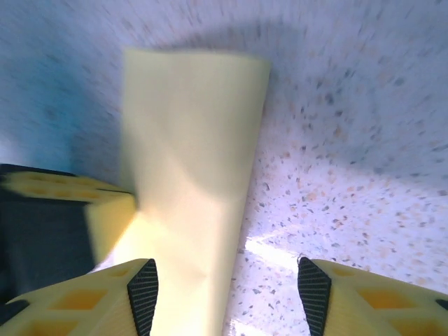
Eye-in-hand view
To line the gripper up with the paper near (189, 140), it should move 0.8 inches to the left and 0.8 inches up.
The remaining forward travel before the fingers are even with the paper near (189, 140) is 2.9 inches.
